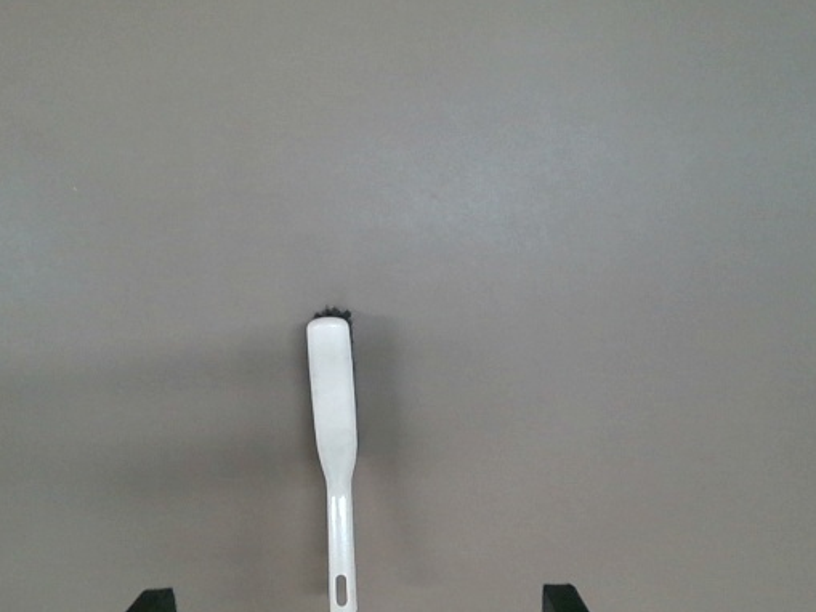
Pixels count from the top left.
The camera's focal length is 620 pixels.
If a plan requires the narrow handle to be left of the gripper in the camera view, is that requirement met?
1. no
2. yes

2

In the camera image, which side of the narrow handle, left or right, is the one farther from the gripper?
1. left
2. right

1

